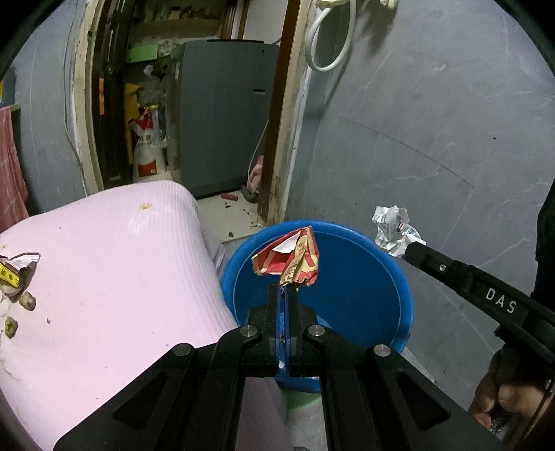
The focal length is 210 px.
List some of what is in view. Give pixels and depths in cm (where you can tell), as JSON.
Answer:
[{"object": "grey cabinet", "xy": [222, 115], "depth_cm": 88.8}, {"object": "yellow strip", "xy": [8, 275]}, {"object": "pink cushion", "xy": [114, 264], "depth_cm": 13.9}, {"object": "blue bucket", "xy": [399, 278], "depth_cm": 28.6}]

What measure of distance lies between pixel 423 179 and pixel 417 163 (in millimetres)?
48

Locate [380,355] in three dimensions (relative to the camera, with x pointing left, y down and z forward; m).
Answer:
(-0.036, 0.044, 0.061)

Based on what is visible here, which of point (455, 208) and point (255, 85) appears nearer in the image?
point (455, 208)

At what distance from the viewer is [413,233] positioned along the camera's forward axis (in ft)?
0.50

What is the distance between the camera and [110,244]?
0.15m

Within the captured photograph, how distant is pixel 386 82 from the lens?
454 mm

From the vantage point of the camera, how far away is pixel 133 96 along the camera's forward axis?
0.94m

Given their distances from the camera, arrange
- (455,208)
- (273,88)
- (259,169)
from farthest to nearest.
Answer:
1. (259,169)
2. (273,88)
3. (455,208)

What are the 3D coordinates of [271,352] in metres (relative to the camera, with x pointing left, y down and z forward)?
(0.003, 0.044, 0.070)

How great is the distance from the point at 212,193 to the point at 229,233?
1.135 ft

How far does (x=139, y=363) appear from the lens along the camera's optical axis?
88 millimetres

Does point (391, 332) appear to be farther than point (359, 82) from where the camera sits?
No

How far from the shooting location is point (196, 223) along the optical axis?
233mm

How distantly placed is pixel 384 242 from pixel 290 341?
12.7cm

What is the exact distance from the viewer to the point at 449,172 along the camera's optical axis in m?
0.40

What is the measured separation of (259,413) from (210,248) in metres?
0.26

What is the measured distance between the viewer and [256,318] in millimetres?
92
